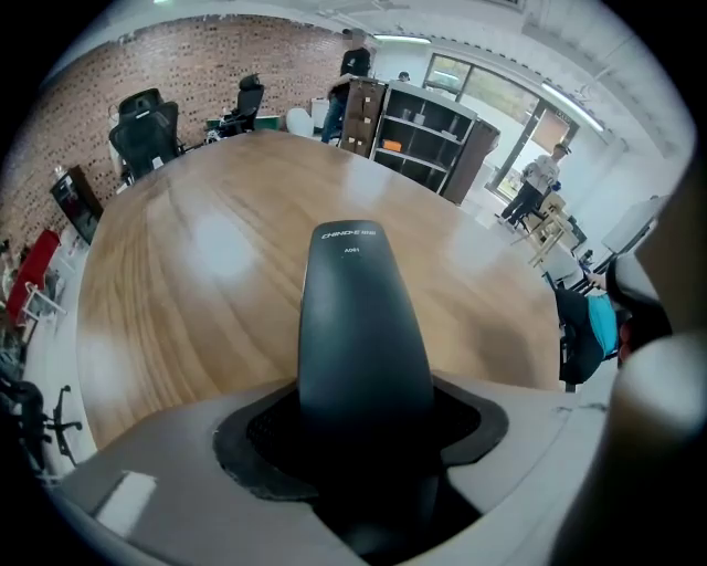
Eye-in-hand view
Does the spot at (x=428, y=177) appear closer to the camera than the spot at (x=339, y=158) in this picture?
No.
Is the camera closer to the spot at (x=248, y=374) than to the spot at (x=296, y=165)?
Yes.
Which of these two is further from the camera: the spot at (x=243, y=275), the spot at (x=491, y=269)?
The spot at (x=491, y=269).
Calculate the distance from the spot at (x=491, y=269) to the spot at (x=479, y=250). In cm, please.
3.1 centimeters.
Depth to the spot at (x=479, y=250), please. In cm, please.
19.1 centimeters.
